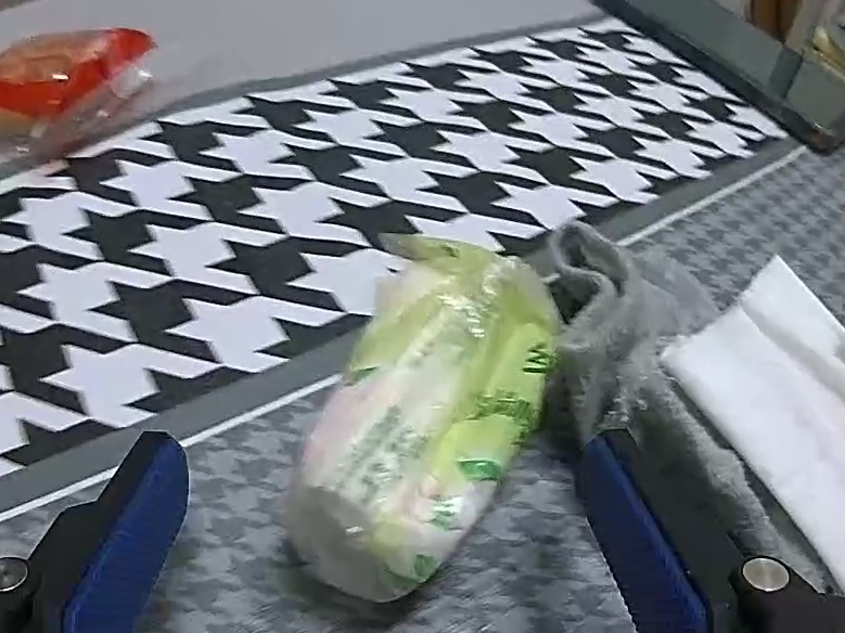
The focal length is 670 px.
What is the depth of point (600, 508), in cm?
10.3
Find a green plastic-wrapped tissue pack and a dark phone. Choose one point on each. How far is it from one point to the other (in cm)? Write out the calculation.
Green plastic-wrapped tissue pack: at (433, 409), depth ≈ 11.8 cm
Dark phone: at (737, 62), depth ≈ 29.2 cm
Difference in the image plane ≈ 21.1 cm
Depth difference = 29.2 − 11.8 = 17.4 cm
Distance = √(difference in the image plane² + depth difference²) = √(21.1² + 17.4²) = 27.3 cm
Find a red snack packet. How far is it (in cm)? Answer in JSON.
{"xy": [53, 84], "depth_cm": 21.0}
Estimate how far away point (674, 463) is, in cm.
12.4
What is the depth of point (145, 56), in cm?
23.4
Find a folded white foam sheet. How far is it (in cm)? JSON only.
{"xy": [834, 430], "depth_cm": 12.5}
